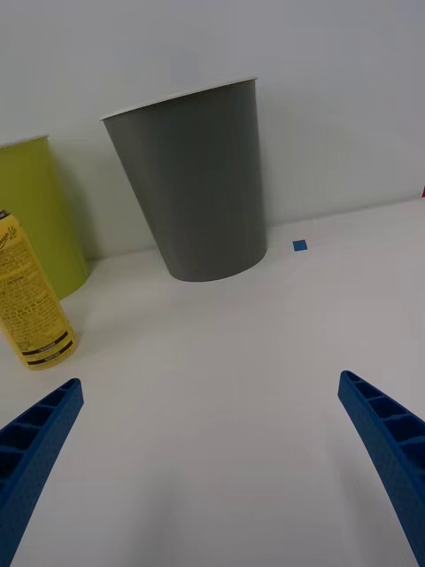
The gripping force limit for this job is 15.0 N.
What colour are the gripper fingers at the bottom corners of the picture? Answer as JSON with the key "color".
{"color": "blue"}
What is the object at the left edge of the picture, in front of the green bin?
It is a yellow can or bottle with printed text on its side.
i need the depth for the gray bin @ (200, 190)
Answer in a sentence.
The camera depth at the gray bin @ (200, 190) is 42.1cm.
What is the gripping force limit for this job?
15.0 N
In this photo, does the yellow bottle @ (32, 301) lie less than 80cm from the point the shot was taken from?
yes
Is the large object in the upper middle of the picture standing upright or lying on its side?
Standing upright
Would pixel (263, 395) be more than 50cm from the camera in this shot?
no
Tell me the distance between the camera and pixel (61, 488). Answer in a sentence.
The distance from the camera to pixel (61, 488) comes out to 24.5cm.
